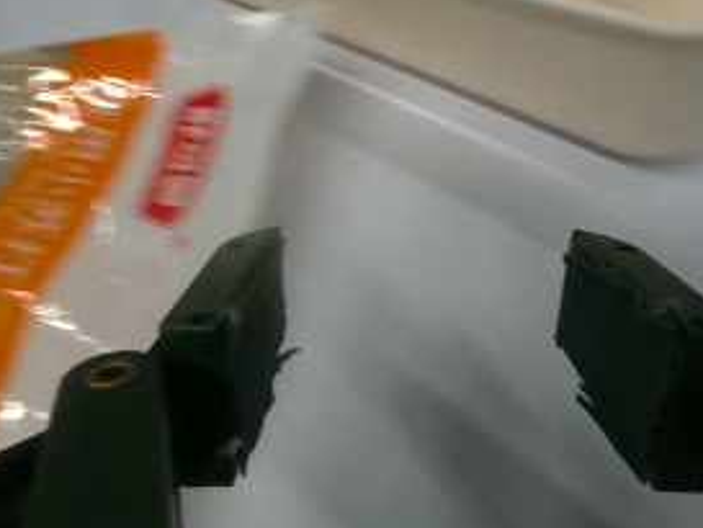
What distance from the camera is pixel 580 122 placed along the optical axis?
143mm

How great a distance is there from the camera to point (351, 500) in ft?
0.416

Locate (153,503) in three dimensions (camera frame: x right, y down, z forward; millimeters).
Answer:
(-18, 21, 51)

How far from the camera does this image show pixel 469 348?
0.136 m

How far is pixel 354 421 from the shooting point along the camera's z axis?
13.5 centimetres

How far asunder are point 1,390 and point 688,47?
17.8 cm

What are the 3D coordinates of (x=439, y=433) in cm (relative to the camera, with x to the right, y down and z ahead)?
(2.0, 3.9, 12.9)

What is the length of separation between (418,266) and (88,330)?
3.57 inches

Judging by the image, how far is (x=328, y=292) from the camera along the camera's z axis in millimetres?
154

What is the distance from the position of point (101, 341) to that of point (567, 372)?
0.119m

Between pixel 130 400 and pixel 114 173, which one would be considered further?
pixel 114 173

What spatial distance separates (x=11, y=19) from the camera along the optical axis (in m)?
0.274

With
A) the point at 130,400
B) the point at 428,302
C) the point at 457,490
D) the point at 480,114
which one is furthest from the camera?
the point at 480,114

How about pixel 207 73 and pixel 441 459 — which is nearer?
pixel 441 459

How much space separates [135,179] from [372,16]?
0.087 m

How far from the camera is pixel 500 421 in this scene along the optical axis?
12.7 cm

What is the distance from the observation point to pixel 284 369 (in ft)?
0.480

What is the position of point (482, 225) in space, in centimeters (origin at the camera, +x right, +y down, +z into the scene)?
(3.6, -1.1, 15.2)

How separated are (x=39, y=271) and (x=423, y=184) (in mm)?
115

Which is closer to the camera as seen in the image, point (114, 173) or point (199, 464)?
point (199, 464)

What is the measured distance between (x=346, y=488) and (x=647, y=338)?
0.080 m

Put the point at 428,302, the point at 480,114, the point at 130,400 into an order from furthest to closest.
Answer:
the point at 480,114 → the point at 428,302 → the point at 130,400

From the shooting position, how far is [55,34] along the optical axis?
258 millimetres
